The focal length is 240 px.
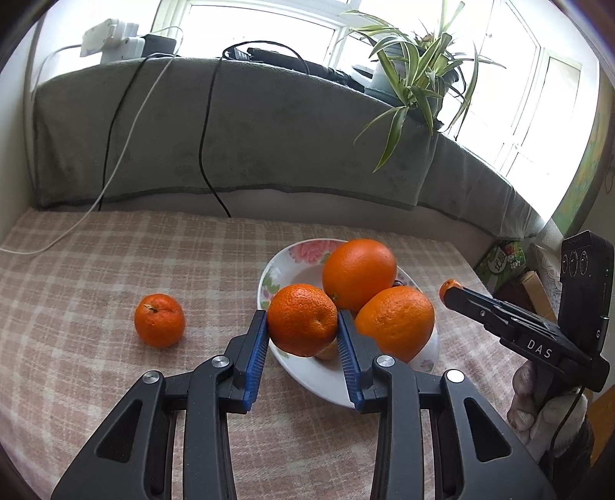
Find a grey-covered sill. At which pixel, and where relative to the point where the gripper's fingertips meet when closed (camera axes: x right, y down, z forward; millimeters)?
[250, 135], offset (-66, -184, 132)

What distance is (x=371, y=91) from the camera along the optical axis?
30.1 centimetres

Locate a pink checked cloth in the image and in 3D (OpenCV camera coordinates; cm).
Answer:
(115, 262), at (-19.3, 0.6, 18.8)

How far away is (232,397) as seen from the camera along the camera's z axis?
2.48 inches

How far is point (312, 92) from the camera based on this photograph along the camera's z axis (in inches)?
9.55

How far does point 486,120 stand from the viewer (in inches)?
41.44

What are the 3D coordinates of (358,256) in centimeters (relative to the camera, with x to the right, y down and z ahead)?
(4.7, 0.1, 19.9)

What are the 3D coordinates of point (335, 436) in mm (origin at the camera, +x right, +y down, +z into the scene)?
(23, 132, 135)

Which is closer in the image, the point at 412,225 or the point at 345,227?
the point at 345,227

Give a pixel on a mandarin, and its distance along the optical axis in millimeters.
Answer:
[302,320], 102 millimeters

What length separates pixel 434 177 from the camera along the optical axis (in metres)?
0.366

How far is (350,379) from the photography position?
0.258ft

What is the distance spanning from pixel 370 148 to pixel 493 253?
0.653m

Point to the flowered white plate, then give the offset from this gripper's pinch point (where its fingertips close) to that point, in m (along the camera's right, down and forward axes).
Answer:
[283, 265], offset (-0.019, -0.026, 0.086)

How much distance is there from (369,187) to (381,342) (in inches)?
10.14

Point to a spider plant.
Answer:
[415, 77]

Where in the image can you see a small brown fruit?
(326, 352)

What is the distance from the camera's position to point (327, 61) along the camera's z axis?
769mm

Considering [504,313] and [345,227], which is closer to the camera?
[504,313]

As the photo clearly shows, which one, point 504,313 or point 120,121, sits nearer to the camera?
point 504,313

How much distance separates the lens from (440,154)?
33.5 centimetres

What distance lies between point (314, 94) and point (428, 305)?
26.5cm

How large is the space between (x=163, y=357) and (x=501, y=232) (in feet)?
2.668
